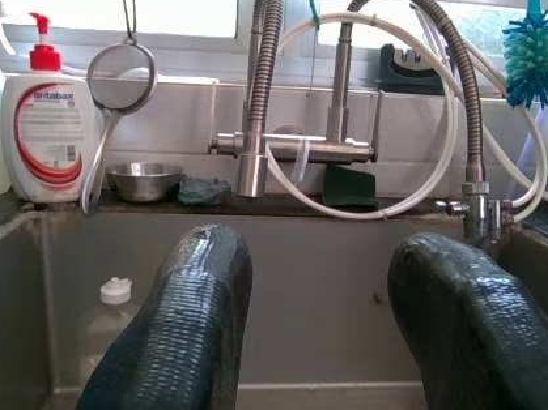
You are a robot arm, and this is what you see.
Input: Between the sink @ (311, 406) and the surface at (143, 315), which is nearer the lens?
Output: The surface at (143, 315).
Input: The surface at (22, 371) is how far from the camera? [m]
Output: 0.52 meters.
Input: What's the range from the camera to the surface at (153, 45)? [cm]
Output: 67 centimeters.
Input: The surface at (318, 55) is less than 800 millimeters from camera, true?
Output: Yes.
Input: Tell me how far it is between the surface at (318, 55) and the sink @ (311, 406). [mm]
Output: 402 millimeters.
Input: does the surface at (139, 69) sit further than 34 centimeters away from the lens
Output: Yes.
